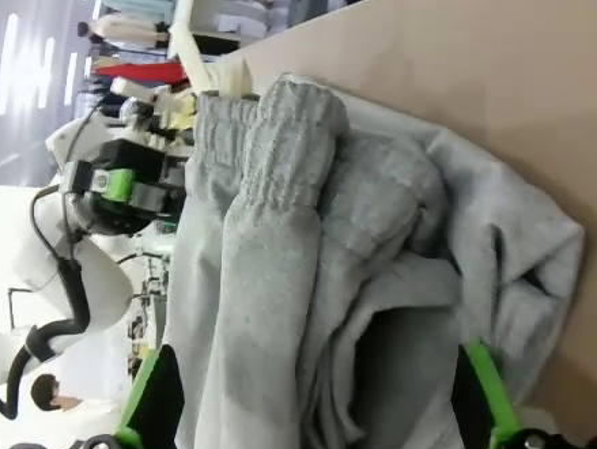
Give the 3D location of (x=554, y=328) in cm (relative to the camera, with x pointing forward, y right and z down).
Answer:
(12.4, 7.2, 3.0)

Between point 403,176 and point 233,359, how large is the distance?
0.249ft

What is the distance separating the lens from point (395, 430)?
0.478ft

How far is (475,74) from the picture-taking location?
169mm

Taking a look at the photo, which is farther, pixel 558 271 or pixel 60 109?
pixel 60 109

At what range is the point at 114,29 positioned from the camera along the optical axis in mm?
4427

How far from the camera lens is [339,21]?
0.964ft

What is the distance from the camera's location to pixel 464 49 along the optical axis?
0.575 feet

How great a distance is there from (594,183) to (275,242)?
93 millimetres

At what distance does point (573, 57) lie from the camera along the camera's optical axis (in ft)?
0.407

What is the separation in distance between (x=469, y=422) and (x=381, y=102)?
0.555 ft

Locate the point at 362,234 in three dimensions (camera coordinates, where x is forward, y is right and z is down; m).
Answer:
(0.142, 0.019, 0.003)

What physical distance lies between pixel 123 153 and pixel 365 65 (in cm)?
23.3

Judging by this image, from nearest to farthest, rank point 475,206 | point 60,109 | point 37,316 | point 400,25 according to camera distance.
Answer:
point 475,206 < point 400,25 < point 37,316 < point 60,109

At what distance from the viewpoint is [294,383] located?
139 mm

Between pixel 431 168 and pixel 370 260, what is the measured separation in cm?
3.6

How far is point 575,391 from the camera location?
11.8 cm

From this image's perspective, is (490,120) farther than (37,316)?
No

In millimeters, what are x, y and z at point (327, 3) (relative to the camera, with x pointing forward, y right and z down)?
(1790, 106, -861)

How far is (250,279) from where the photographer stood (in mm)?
143

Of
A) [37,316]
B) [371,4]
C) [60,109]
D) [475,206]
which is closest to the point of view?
[475,206]

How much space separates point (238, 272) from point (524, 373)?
3.57 inches
